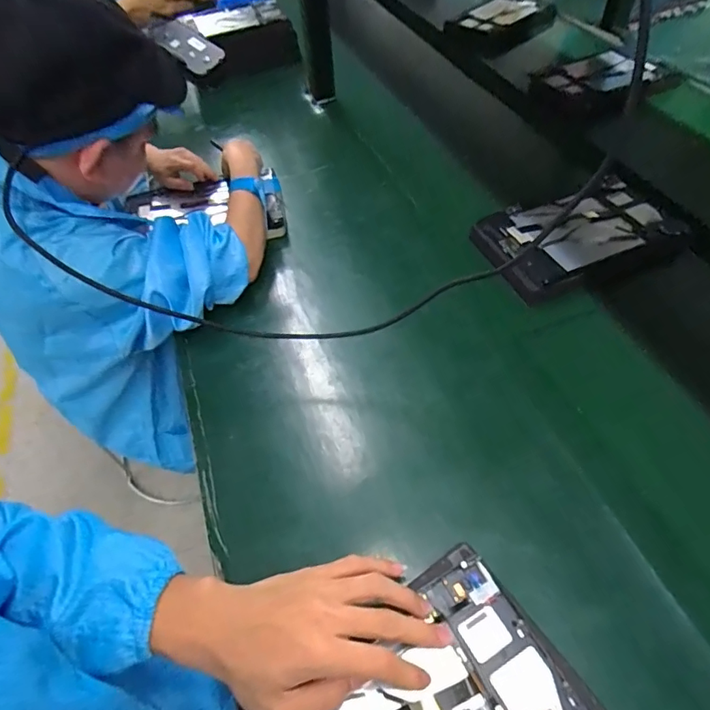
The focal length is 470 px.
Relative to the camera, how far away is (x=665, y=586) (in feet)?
1.302

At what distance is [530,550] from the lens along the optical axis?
0.421 m

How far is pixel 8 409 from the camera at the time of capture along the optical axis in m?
1.434

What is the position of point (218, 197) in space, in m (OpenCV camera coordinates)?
(-0.213, -0.245, 0.739)

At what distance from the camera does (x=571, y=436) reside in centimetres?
47.8

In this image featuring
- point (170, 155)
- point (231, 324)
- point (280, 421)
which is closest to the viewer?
point (280, 421)

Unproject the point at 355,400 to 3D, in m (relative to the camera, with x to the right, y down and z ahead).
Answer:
(0.001, 0.051, 0.530)

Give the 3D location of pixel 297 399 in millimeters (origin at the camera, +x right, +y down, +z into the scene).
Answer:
(-64, 50, 534)

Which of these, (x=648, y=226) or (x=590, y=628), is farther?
(x=648, y=226)

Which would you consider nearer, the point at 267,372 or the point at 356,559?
the point at 356,559

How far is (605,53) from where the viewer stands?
95.3cm

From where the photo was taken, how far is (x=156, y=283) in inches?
21.42

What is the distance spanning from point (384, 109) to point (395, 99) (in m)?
0.029

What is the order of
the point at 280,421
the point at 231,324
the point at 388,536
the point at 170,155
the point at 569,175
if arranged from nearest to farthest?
the point at 388,536 < the point at 280,421 < the point at 231,324 < the point at 170,155 < the point at 569,175

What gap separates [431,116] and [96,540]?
95.0 cm

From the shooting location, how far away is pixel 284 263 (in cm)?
69.0

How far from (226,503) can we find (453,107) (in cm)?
88.9

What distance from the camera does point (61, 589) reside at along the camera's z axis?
36.2 cm

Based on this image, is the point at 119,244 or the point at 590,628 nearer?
the point at 590,628

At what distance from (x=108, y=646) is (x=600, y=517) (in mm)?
417

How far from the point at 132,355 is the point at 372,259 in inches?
13.96

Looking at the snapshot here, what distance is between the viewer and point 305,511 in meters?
0.455

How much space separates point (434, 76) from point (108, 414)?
91.6cm
